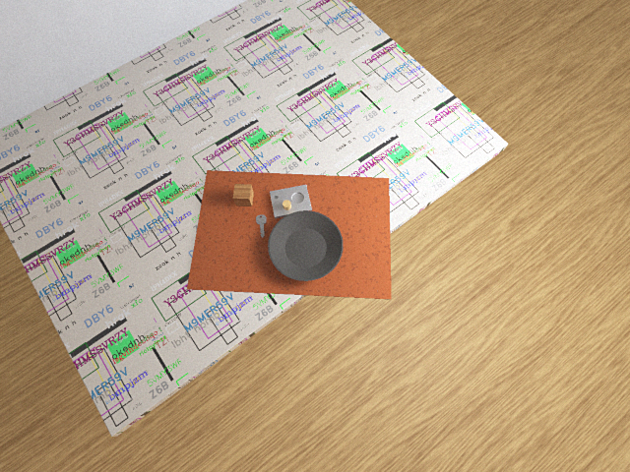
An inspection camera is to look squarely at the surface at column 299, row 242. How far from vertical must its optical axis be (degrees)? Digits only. 0
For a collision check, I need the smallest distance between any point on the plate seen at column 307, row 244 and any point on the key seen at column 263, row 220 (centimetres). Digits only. 2.5
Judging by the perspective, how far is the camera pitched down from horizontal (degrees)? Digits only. 68
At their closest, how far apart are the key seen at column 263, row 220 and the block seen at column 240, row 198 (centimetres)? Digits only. 2.6
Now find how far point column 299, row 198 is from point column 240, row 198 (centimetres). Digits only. 12.8
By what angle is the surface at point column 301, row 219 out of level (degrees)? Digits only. 31
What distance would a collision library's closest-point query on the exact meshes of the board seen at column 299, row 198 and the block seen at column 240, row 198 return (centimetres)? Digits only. 3.5
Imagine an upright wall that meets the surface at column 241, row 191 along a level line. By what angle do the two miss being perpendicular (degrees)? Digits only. 0
